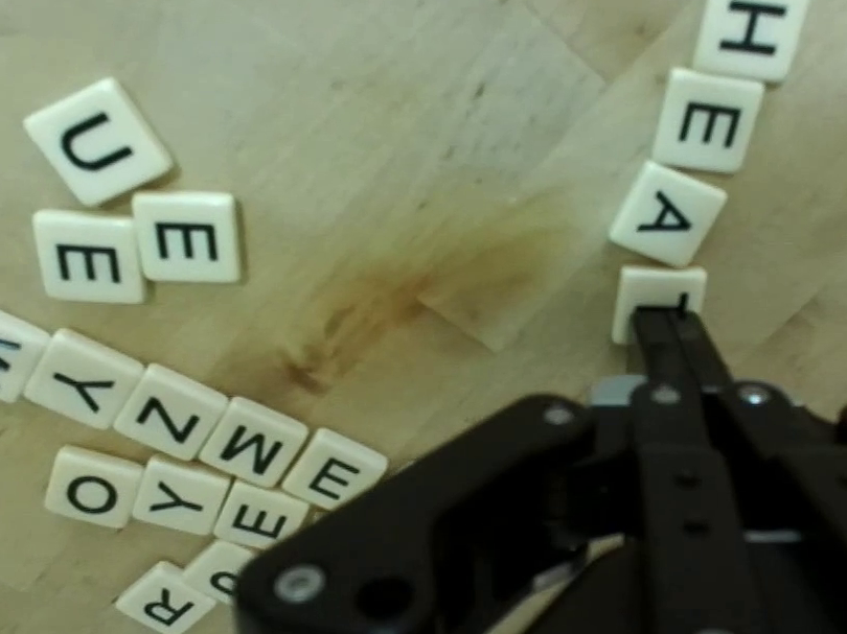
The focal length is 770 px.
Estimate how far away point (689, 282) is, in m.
0.171
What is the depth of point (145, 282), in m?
0.158
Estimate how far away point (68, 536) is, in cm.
18.9
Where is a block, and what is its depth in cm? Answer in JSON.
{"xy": [91, 133], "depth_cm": 14.0}
